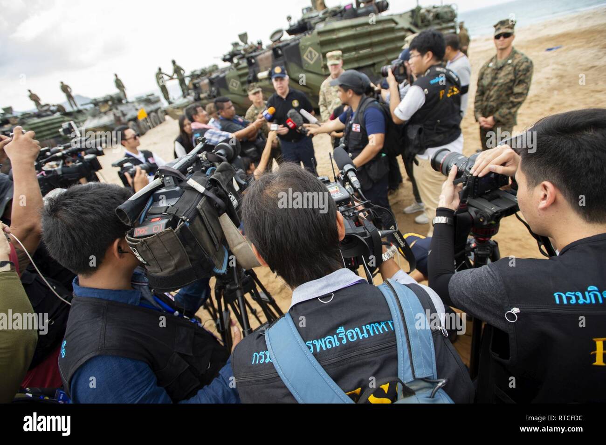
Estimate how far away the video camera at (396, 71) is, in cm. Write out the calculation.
Opposite edges: (381, 72), (408, 72)
True size ~ 30.7 cm
Apparent size = 408 - 381 = 27 px
Focal length ~ 300 px
Distance from the camera = focal length * true size / apparent size = 300 * 30.7 / 27 = 341.1 cm
